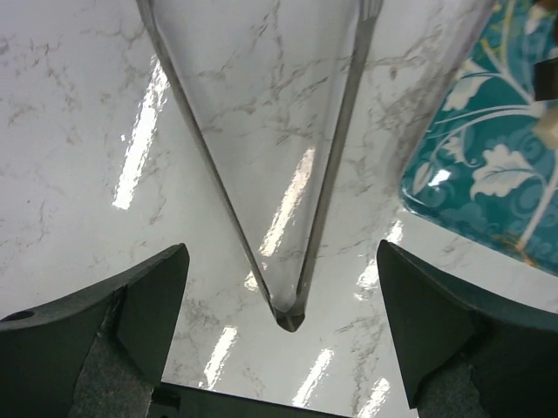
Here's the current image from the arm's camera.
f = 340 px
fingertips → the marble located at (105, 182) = 141mm.
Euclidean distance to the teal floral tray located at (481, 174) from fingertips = 197mm.
